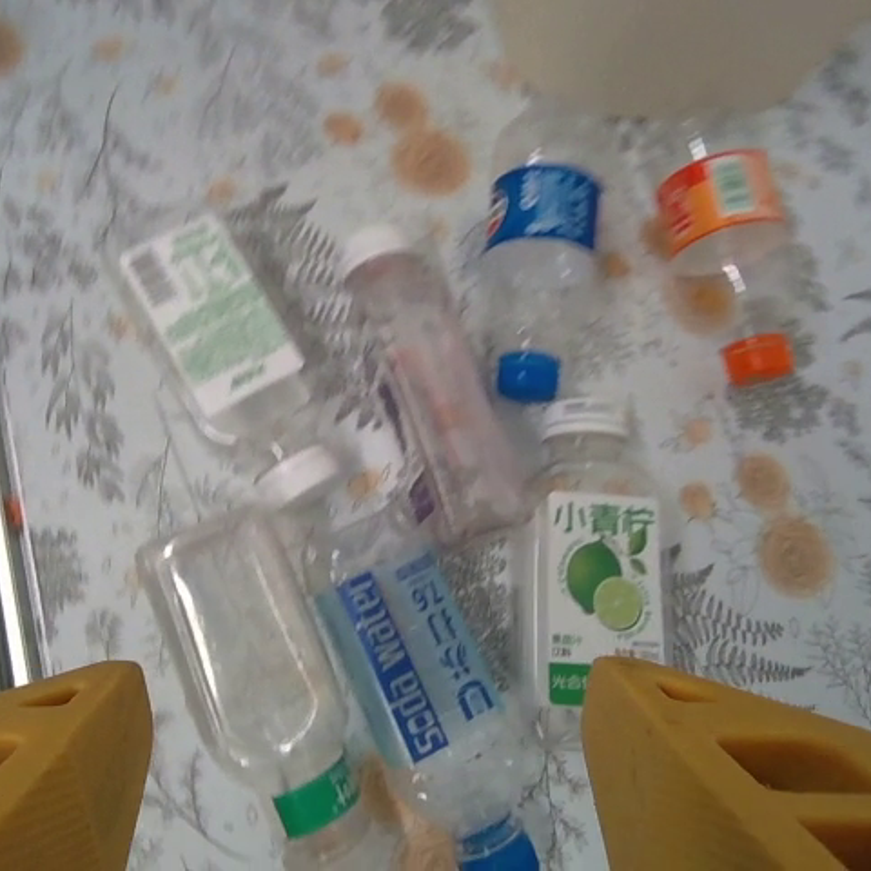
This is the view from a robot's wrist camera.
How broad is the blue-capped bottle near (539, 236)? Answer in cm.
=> Looks like 5.3 centimeters.
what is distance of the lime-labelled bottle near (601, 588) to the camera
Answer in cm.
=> It's roughly 31.6 centimeters from the lens.
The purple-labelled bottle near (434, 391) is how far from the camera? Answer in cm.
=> 30.9 centimeters, roughly.
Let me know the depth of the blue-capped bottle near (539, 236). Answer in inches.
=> Approximately 13.6 inches.
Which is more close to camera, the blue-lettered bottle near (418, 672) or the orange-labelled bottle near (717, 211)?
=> Going with the blue-lettered bottle.
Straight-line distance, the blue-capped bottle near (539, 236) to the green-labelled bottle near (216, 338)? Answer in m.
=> Best guess: 0.162 meters.
